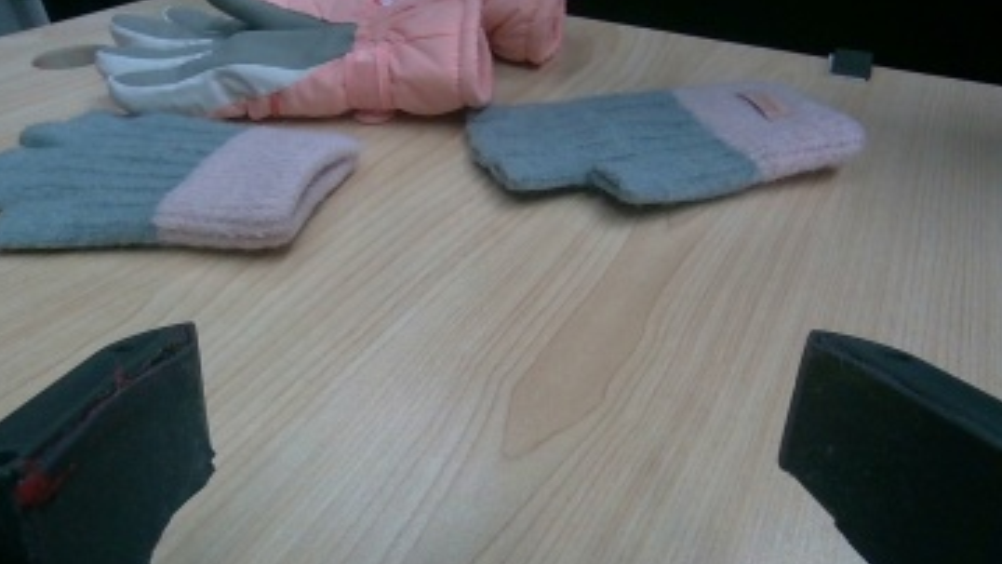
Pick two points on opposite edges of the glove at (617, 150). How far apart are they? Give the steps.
Physical size ≈ 16.4 cm
Endpoints: (484, 164), (859, 126)
Size in pixels = sqrt((859 - 484)^2 + (164 - 126)^2) = 377 px
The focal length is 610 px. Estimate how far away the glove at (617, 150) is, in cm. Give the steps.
Distance = focal length * physical size / size in pixels = 610 * 16.4 / 377 = 26.5 cm
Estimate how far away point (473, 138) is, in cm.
27.2
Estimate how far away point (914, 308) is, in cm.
19.6
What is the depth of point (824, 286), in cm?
20.4
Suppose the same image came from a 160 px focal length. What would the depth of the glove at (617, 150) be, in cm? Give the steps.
Distance = focal length * physical size / size in pixels = 160 * 16.4 / 377 = 7.0 cm
